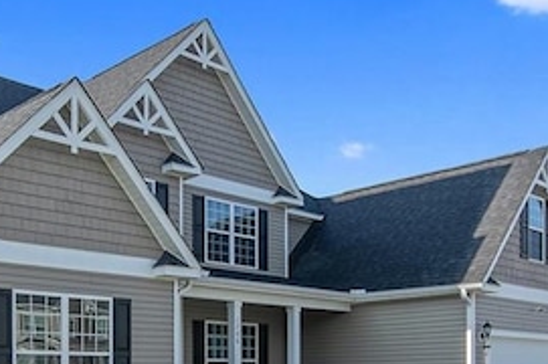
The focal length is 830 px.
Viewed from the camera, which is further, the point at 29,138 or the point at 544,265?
the point at 544,265

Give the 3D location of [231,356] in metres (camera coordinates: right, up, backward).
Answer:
(-0.84, -3.43, -16.22)

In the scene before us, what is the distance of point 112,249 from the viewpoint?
13.3 m

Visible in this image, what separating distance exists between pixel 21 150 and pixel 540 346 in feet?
45.8

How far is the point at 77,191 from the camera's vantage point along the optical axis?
512 inches

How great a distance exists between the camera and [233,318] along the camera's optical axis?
16.6 meters

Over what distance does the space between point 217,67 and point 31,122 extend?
7955 mm

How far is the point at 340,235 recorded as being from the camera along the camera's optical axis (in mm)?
22125

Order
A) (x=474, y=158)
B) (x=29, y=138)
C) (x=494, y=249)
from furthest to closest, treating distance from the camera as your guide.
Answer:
1. (x=474, y=158)
2. (x=494, y=249)
3. (x=29, y=138)

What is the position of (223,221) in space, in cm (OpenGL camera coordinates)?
(-119, -92, -1930)

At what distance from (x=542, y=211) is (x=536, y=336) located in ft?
10.0

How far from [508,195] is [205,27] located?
7860 millimetres

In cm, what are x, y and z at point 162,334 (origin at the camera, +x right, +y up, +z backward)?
(-191, -262, -1409)

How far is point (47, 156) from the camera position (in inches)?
497

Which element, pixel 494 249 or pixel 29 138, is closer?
pixel 29 138

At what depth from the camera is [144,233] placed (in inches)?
551

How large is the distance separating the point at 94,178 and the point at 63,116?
1.16 metres

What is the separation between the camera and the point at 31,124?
1200 cm

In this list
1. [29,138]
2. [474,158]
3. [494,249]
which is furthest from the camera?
[474,158]

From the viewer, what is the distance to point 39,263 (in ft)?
40.1

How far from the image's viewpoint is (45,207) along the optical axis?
40.9 ft

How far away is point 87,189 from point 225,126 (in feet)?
22.9
